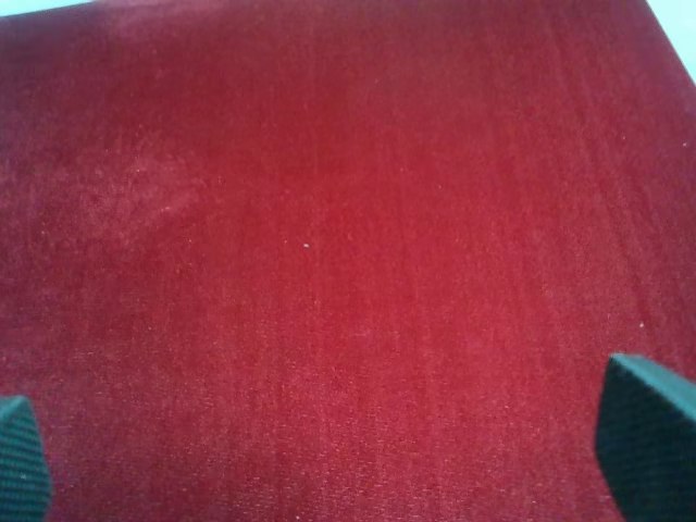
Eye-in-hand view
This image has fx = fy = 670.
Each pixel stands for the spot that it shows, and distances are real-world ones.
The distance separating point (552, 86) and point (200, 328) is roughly 307 millimetres.
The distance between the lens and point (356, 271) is 417 millimetres.
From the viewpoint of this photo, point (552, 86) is 493 millimetres away.
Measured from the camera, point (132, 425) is 371 millimetres away.
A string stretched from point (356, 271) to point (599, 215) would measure 160 millimetres.
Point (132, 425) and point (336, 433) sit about 113 millimetres from each other.
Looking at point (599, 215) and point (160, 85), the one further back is point (160, 85).
